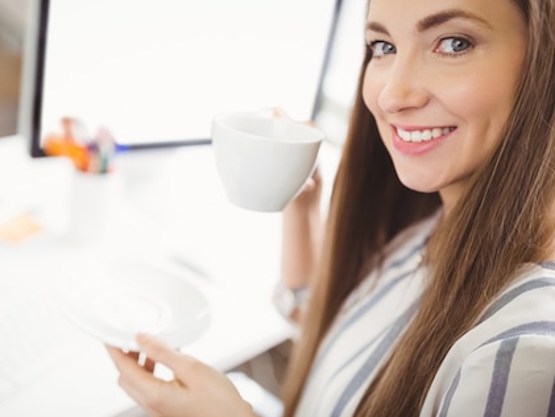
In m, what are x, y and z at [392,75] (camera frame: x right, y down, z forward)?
(0.12, -0.13, 0.67)

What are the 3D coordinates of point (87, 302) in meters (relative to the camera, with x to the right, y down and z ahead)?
(-0.20, 0.10, 0.69)

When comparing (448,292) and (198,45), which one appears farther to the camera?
(198,45)

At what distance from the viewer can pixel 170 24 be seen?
925mm

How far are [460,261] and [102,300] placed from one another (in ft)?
1.27

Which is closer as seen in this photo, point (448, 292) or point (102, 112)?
point (448, 292)

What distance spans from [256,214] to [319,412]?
1.60ft

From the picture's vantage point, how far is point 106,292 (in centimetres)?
74

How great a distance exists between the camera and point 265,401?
1061 millimetres

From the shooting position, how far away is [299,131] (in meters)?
0.75

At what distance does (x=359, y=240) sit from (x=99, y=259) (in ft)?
1.21

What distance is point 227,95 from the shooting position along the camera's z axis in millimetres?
1053

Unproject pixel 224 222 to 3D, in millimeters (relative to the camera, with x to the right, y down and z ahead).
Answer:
(-93, 24, 1152)

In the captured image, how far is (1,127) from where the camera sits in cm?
276

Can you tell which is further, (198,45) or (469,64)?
(198,45)

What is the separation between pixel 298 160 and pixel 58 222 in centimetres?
50

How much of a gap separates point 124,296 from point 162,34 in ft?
1.29

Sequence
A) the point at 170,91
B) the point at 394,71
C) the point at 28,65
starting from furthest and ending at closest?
the point at 170,91
the point at 28,65
the point at 394,71

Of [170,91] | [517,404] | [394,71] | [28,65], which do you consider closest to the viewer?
[517,404]

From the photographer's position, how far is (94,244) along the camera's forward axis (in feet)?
3.13

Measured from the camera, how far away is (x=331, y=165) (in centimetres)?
137

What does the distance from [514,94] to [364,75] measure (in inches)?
8.1

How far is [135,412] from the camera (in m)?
0.71
